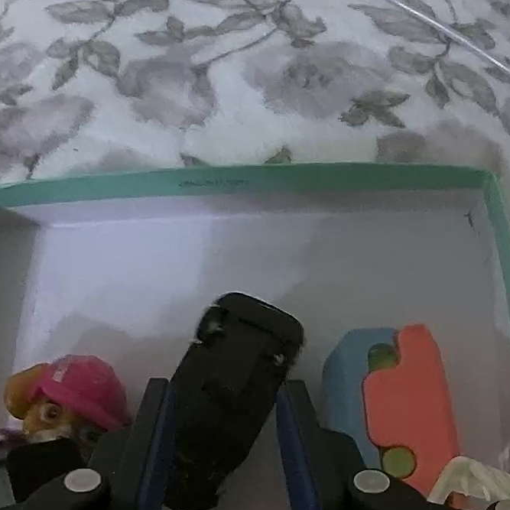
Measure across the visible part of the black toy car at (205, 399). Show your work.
Real size ≈ 3.4 cm
Endpoints: (169, 380), (261, 428)
Apparent size = √((261 − 169)² + (428 − 380)²) = 104 px
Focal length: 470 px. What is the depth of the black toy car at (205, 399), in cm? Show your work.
Distance = focal length × real size ÷ apparent size = 470 × 3.4 ÷ 104 = 15.4 cm
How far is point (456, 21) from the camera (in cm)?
23.9
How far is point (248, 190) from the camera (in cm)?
18.5
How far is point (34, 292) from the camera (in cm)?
19.4
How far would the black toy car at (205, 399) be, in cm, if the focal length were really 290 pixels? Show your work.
Distance = focal length × real size ÷ apparent size = 290 × 3.4 ÷ 104 = 9.5 cm
